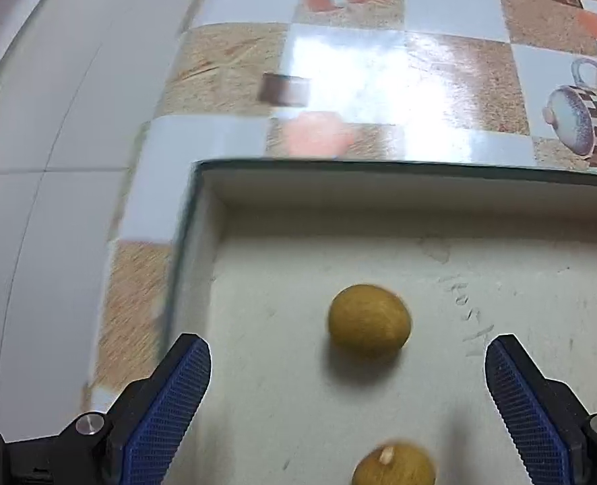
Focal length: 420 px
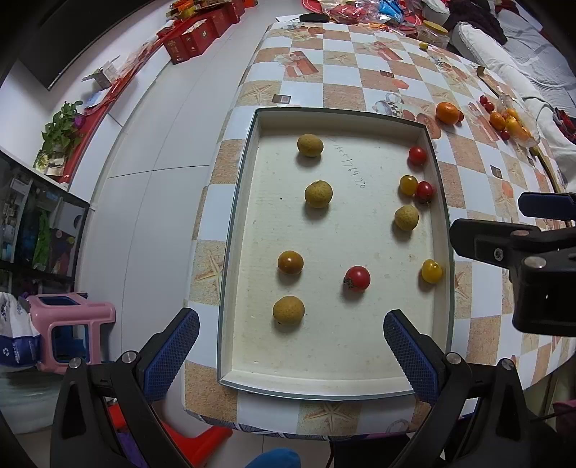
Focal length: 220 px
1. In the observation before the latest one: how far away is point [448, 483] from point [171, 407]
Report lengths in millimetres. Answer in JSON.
{"estimate_mm": 102}
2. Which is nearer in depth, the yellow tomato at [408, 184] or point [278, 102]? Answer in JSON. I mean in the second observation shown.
{"estimate": "yellow tomato at [408, 184]"}
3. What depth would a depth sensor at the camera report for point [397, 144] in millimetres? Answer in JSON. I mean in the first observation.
{"estimate_mm": 178}
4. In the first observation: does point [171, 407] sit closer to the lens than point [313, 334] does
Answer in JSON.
{"estimate": true}
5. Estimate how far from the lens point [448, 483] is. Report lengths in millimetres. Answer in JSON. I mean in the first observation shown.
{"estimate_mm": 125}
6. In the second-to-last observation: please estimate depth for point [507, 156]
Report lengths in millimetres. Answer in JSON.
{"estimate_mm": 169}
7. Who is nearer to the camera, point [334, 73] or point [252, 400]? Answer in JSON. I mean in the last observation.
{"estimate": "point [252, 400]"}
